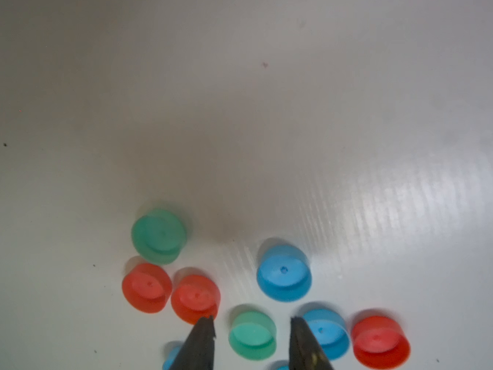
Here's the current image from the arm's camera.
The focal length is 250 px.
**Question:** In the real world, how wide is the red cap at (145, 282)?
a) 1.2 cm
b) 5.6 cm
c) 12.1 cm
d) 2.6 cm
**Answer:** d) 2.6 cm

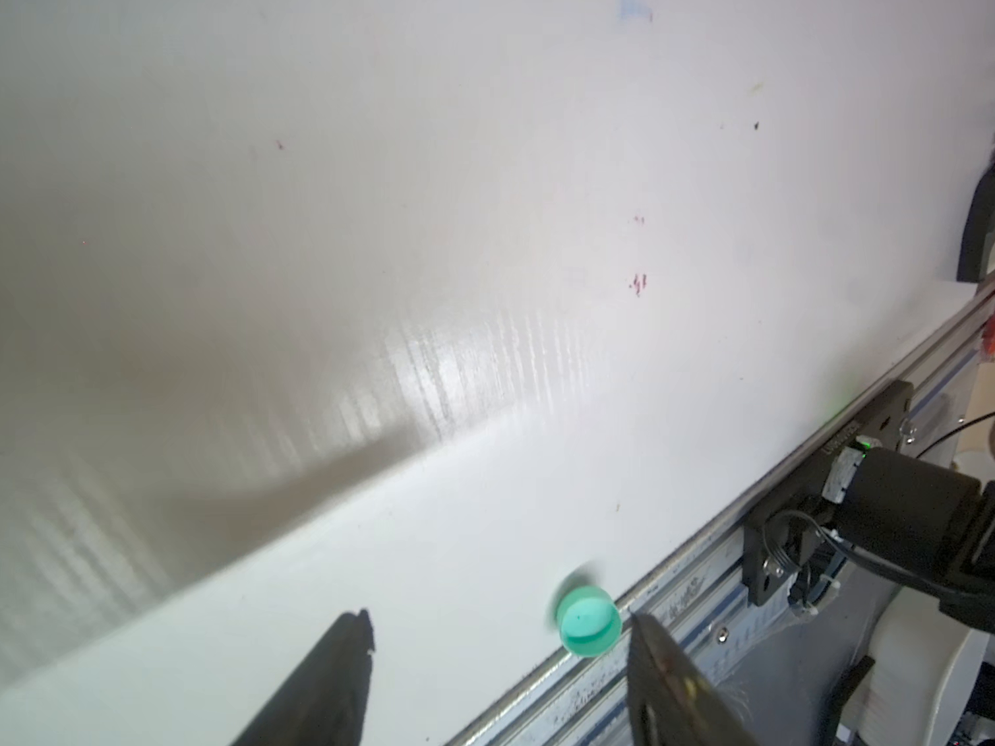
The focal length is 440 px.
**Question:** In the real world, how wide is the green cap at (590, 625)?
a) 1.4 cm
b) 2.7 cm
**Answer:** b) 2.7 cm

